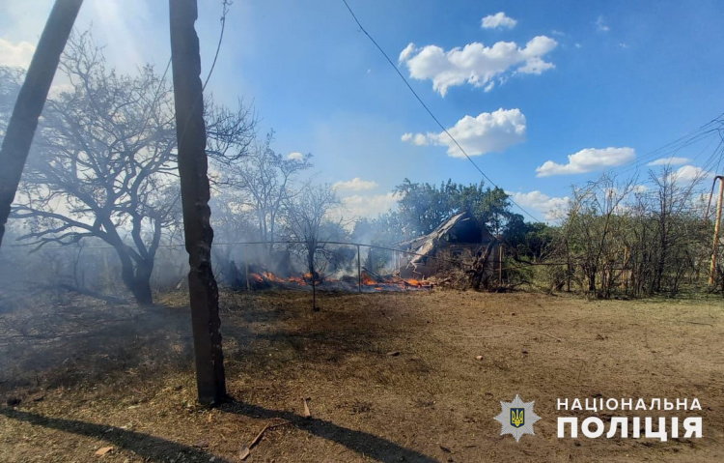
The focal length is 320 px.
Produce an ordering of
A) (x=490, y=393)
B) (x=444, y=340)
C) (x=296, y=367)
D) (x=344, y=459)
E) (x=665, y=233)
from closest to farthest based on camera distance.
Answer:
(x=344, y=459) < (x=490, y=393) < (x=296, y=367) < (x=444, y=340) < (x=665, y=233)

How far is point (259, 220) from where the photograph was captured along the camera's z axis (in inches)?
798

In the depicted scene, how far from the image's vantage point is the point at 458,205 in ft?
118

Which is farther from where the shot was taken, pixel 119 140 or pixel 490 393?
pixel 119 140

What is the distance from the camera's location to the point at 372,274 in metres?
15.3

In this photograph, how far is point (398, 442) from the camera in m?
2.80

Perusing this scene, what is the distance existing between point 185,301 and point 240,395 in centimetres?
666

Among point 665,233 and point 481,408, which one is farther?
point 665,233

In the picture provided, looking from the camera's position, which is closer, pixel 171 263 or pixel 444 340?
pixel 444 340

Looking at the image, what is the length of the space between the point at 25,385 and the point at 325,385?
3.78 metres

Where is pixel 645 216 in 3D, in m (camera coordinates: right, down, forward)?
(9.21, -0.50, 10.46)

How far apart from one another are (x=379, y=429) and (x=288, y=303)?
6.67 meters

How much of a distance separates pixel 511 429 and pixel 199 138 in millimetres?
4271

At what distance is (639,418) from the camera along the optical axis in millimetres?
3234

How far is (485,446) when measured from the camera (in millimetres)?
2758

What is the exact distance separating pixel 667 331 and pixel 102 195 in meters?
12.7

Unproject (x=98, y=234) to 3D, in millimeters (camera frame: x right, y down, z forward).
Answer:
(-5986, 66, 7320)

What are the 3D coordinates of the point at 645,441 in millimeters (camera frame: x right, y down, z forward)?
(2512, 1857, 2852)

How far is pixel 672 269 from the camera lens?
10375 mm

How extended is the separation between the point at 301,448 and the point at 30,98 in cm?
430

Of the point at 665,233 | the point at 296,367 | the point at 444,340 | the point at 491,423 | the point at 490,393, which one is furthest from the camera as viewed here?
the point at 665,233

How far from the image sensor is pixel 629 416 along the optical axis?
10.8ft

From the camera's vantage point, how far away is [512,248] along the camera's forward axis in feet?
40.1
